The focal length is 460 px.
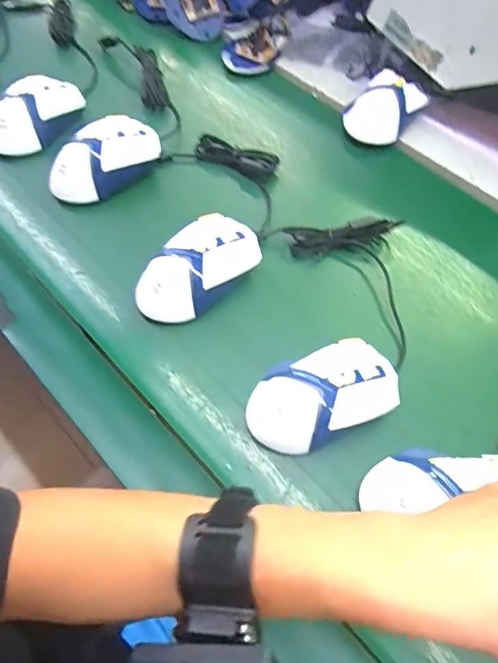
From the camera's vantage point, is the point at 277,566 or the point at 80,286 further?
the point at 80,286

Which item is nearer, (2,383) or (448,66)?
(448,66)

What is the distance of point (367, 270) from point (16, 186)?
39.9 cm

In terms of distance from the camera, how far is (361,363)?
0.368m

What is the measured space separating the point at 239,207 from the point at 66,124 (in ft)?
0.767

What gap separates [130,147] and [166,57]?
29.2 centimetres

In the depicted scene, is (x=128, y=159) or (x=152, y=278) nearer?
(x=152, y=278)

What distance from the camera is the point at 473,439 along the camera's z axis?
1.209ft

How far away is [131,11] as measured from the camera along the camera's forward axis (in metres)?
0.739

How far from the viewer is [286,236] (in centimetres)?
46.4

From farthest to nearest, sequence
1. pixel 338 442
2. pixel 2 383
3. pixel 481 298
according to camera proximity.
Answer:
pixel 2 383 > pixel 481 298 > pixel 338 442

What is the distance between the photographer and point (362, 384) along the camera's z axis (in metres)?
0.355

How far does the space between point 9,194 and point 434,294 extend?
1.534 ft

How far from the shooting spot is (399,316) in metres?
0.427

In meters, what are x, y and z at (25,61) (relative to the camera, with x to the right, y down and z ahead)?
(-0.310, -0.374, 0.642)

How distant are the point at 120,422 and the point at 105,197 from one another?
246 mm

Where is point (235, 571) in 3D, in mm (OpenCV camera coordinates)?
(-6, 110, 213)

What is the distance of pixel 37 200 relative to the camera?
508 mm

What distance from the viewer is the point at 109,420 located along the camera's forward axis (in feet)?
1.317

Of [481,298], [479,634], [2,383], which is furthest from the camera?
[2,383]

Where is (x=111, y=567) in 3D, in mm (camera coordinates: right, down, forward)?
(-69, 118, 231)

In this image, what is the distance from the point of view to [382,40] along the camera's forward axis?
26.24 inches

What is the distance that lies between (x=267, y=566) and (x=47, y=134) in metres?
0.538
